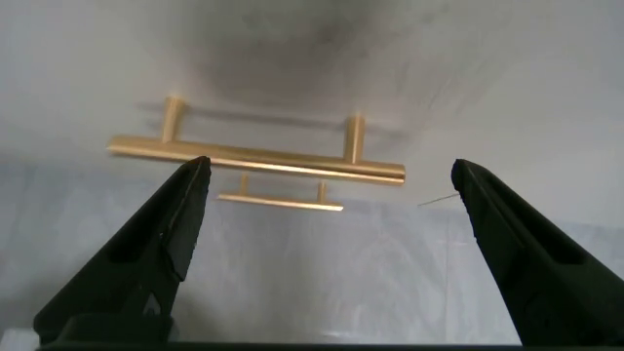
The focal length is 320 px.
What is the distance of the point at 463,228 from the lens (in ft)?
1.870

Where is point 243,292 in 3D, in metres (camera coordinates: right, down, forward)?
(-0.114, 0.202, 0.542)

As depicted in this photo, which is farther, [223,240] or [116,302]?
[223,240]

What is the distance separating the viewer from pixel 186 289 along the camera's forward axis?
0.543 m

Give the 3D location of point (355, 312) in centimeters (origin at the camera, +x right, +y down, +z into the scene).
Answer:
(7.5, 23.2, 53.5)

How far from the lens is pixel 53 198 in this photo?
0.573 meters

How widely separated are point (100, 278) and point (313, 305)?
511 mm

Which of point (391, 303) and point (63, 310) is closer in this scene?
point (63, 310)

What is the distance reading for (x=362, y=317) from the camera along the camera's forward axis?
1.749 ft

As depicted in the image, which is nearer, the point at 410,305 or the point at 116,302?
the point at 116,302

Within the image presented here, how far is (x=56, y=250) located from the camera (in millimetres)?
558

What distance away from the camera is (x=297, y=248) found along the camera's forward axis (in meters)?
0.558

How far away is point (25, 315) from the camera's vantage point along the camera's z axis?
0.535m

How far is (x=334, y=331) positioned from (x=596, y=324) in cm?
51.9

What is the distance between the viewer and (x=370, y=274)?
0.549 metres

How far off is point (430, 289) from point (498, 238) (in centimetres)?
50.5

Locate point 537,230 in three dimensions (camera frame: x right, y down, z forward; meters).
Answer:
(0.062, 0.015, 0.087)

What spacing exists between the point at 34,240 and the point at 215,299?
0.342m

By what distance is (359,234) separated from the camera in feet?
1.848

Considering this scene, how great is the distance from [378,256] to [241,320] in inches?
10.09

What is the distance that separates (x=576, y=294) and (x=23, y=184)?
0.770 m
